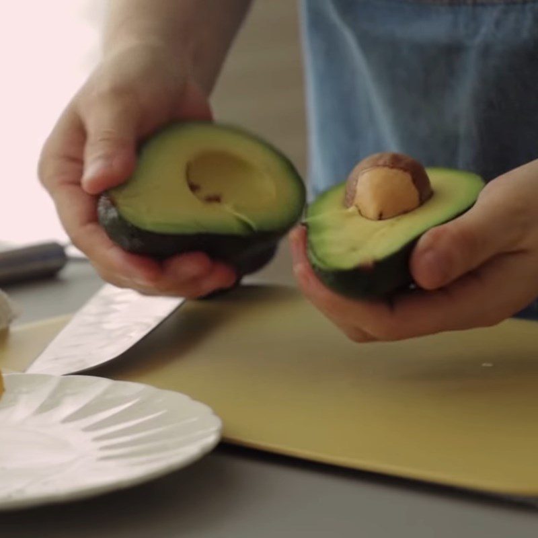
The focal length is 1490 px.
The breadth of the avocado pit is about 1.6 inches.
